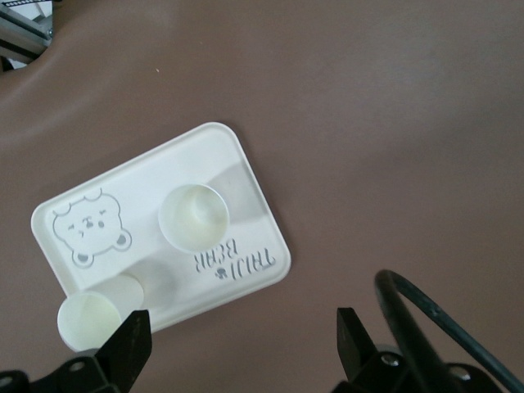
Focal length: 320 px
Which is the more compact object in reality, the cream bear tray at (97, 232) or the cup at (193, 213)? cup
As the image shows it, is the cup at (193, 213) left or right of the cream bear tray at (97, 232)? right
